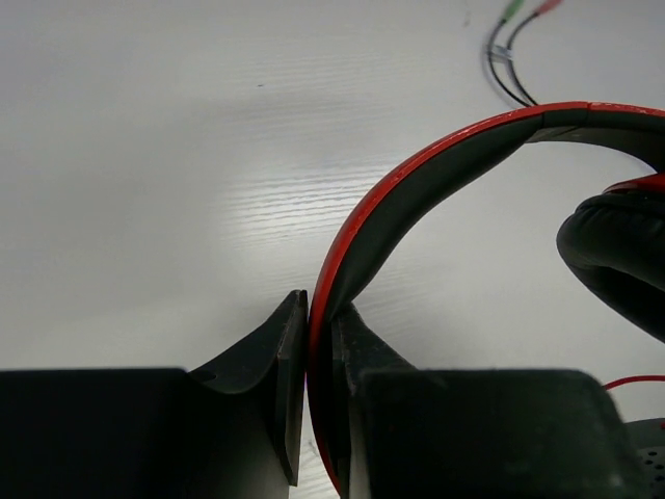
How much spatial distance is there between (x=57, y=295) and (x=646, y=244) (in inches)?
11.83

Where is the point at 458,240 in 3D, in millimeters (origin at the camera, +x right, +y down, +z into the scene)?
(101, -12, 334)

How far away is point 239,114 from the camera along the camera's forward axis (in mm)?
297

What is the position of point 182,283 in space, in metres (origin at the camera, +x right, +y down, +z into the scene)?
(-0.103, 0.019, 0.273)

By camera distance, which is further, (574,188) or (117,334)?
(574,188)

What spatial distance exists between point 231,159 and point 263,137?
29 millimetres

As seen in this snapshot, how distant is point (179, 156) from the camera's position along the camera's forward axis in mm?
282

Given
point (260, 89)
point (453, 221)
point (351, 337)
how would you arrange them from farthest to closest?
point (453, 221) → point (260, 89) → point (351, 337)

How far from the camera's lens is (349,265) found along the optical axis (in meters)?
0.12

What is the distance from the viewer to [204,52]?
0.30 m

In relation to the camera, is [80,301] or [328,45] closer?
[80,301]

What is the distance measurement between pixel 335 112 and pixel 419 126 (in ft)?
0.24

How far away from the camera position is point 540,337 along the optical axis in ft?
1.12

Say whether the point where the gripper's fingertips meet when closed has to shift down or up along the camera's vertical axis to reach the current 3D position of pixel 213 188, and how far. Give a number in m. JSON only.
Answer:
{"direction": "up", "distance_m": 0.063}

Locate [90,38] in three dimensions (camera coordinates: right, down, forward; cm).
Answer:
(-16.8, -14.8, 27.6)

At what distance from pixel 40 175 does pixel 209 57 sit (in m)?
0.14

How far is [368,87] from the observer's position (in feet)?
1.08

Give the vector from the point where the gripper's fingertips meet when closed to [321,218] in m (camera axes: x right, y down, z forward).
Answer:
(-0.005, -0.043, 0.155)

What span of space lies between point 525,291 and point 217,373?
327mm

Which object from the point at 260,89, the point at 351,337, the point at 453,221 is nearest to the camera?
the point at 351,337

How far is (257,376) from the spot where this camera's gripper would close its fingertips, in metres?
0.08

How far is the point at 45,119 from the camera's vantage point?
0.860ft

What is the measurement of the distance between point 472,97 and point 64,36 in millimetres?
315

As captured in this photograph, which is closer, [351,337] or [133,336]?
[351,337]

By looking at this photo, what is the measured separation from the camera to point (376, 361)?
0.269 ft

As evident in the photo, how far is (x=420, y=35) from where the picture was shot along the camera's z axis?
0.35m

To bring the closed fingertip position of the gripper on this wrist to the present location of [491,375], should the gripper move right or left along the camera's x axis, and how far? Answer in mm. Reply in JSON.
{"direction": "right", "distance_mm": 19}
